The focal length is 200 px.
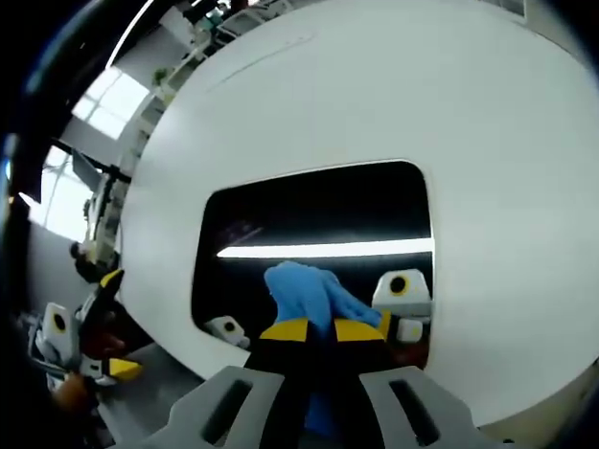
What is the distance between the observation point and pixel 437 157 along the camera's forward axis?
0.127m

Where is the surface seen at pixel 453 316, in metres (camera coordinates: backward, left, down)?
(-0.093, -0.100, 0.060)

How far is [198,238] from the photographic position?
226 mm

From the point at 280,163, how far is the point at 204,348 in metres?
0.221

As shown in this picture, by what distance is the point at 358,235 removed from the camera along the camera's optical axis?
0.446 ft

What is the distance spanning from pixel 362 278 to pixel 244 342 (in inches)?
4.64

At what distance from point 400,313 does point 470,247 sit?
0.067 m

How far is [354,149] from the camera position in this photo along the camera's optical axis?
0.163 meters

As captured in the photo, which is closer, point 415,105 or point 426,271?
point 426,271

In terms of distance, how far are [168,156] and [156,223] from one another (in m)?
0.181

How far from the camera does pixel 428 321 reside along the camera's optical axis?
0.097m

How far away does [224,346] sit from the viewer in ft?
0.547

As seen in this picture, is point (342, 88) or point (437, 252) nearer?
point (437, 252)

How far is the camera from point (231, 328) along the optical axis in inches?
6.44

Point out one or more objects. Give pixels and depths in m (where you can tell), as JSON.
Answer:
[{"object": "glass", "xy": [238, 231]}, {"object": "blue cleaning cloth", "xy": [305, 291], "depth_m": 0.110}]

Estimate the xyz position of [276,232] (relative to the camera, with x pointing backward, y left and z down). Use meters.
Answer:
(-0.169, 0.019, 0.006)

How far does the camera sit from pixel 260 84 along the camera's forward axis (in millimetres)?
284

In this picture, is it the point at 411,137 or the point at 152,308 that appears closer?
the point at 411,137
